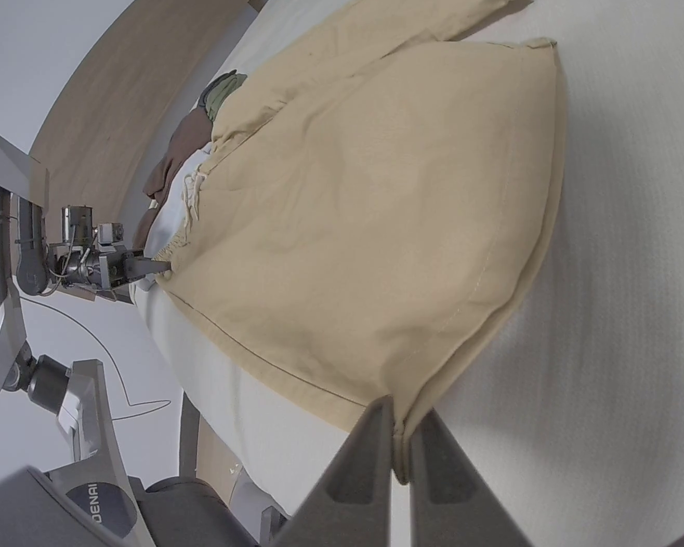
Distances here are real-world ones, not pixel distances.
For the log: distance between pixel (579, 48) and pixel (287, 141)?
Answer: Somewhere around 23.2 cm.
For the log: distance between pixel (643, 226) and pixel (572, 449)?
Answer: Somewhere around 9.8 cm.
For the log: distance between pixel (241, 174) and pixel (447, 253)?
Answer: Somewhere around 25.0 cm.
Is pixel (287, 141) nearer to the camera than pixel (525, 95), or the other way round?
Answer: It looks like pixel (525, 95) is nearer.
